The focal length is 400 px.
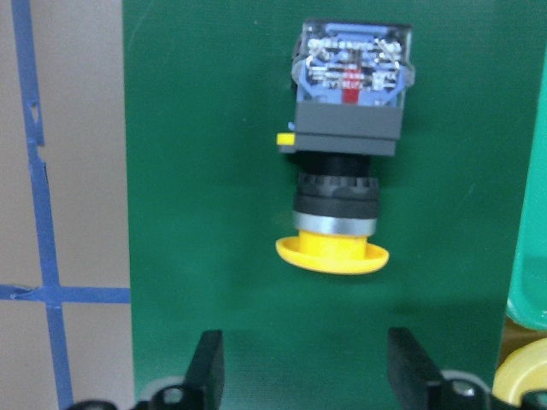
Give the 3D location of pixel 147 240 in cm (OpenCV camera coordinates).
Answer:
(-4.9, 1.4, 15.4)

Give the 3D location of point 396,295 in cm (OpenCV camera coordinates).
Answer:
(4.8, 3.6, 15.8)

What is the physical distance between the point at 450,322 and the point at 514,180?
61 millimetres

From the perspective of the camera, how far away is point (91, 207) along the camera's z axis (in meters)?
0.23

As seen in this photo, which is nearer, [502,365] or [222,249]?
[222,249]

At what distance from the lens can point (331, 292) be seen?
15.9 centimetres

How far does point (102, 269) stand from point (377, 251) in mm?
167

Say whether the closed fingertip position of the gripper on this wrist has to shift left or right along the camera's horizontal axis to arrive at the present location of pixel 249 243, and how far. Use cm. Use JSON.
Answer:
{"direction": "left", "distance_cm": 2.2}

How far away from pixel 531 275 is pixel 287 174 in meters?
0.17

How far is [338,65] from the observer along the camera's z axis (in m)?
0.13

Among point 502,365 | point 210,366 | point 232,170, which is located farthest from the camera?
point 502,365

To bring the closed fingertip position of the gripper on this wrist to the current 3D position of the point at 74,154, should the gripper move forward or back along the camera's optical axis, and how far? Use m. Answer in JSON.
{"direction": "forward", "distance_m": 0.061}

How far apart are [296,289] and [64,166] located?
5.98 inches

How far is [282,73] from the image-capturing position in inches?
5.60

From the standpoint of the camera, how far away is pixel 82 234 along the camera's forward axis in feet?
0.75

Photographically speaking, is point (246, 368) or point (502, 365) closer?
point (246, 368)

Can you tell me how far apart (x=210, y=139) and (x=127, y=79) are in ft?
0.12

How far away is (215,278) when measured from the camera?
0.517 feet

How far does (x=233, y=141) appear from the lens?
0.482 ft

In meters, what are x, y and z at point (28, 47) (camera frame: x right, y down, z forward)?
(-0.132, -0.084, 0.211)

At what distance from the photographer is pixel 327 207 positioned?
0.13 metres

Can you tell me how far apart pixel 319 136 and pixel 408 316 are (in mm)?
85

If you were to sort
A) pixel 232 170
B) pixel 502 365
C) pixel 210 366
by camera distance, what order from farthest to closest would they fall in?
1. pixel 502 365
2. pixel 232 170
3. pixel 210 366

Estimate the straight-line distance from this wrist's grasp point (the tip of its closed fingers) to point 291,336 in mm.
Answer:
7

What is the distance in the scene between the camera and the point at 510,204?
15.0 centimetres

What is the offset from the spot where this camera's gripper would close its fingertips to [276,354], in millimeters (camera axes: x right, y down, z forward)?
(-11, 4, 4)

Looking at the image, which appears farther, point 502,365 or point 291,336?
point 502,365
